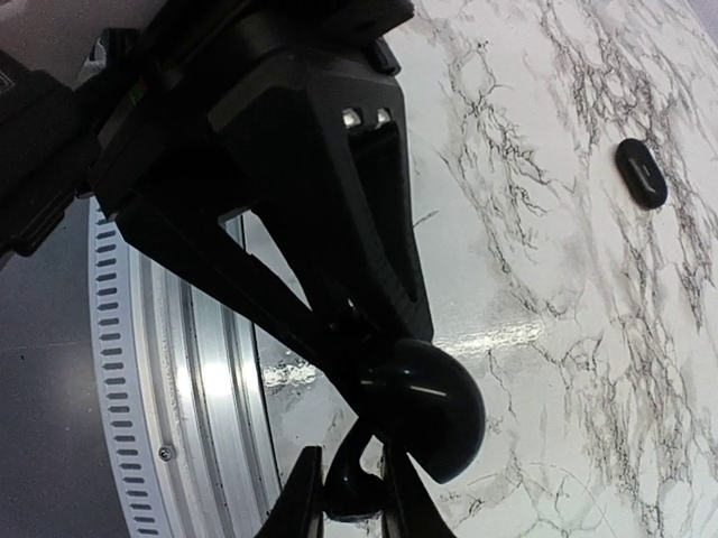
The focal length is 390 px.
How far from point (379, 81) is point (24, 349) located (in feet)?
1.08

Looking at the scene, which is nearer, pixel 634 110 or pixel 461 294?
pixel 461 294

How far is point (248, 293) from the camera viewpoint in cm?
9.4

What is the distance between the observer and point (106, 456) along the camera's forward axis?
0.732 ft

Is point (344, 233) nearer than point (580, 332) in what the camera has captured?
Yes

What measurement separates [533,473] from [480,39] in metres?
0.36

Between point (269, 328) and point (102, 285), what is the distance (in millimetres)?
218

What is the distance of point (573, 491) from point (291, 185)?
0.31 m

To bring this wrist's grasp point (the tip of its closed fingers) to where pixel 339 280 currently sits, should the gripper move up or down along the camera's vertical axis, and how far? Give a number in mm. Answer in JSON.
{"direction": "up", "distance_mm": 49}

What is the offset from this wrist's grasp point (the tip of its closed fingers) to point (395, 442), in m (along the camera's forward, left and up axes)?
(-0.009, -0.010, 0.010)

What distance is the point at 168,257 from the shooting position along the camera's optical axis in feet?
0.30

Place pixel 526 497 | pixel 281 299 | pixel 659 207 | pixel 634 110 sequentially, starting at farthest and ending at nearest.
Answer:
pixel 634 110 > pixel 659 207 > pixel 526 497 > pixel 281 299

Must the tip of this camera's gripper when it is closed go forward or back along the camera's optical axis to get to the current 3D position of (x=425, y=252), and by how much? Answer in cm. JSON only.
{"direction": "forward", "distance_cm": 16.5}

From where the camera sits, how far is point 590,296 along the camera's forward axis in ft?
0.85

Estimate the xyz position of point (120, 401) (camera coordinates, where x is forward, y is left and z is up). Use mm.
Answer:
(232, 164, -97)

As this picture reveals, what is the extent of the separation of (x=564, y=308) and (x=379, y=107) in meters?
0.23

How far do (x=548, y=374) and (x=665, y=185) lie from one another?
8.04 inches

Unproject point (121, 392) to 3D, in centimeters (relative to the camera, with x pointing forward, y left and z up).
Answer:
(23.3, 16.2, -9.0)

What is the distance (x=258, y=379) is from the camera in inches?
9.43

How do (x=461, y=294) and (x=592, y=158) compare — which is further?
(x=592, y=158)

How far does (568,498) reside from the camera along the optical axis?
22.7 cm

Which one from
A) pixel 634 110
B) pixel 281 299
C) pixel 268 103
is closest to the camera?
pixel 268 103

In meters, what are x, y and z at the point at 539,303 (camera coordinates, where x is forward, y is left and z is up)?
(0.255, -0.136, -0.026)

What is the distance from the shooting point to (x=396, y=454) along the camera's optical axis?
8.3cm

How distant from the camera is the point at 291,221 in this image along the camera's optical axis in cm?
7.7

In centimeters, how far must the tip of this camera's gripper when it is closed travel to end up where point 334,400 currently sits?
14.8

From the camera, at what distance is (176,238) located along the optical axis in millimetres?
86
